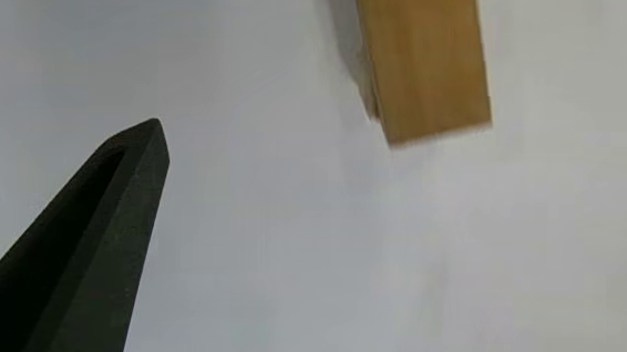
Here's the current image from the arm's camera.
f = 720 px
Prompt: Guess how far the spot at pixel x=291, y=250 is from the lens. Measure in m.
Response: 0.346 meters

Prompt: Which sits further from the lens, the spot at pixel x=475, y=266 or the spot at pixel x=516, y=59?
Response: the spot at pixel x=475, y=266

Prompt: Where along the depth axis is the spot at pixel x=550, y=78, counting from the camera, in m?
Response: 0.321 meters

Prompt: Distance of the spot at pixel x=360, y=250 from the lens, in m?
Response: 0.351 meters

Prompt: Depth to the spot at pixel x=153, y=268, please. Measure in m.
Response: 0.341 meters

